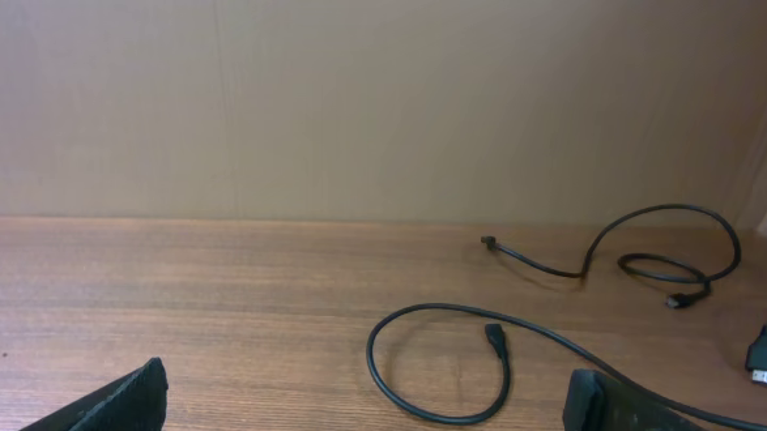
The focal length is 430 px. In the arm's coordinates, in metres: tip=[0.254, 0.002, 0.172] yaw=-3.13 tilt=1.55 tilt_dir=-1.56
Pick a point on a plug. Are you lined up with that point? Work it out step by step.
Plug: pixel (763, 361)
Spot straight below the gripper: below the picture
Gap right in the picture ≈ 0.330 m
Gap up in the picture ≈ 0.206 m
Picture right, in the arm's axes = (cos(yaw), sin(yaw)) = (cos(-3.13), sin(-3.13)) = (-1.000, -0.012)
Picture up, in the arm's axes = (-sin(yaw), cos(yaw)) = (0.012, -1.000)
Move = gap right · picture right + gap up · picture up = 0.330 · (-1.000, -0.012) + 0.206 · (0.012, -1.000) = (-0.328, -0.210) m
Goal = tip + move = (0.254, 0.002) + (-0.328, -0.210) = (-0.074, -0.208) m
Length of the move = √((-0.328)² + (-0.210)²) = 0.389 m
Lined up (within 0.02 m)? 0.389 ≥ 0.02, so no
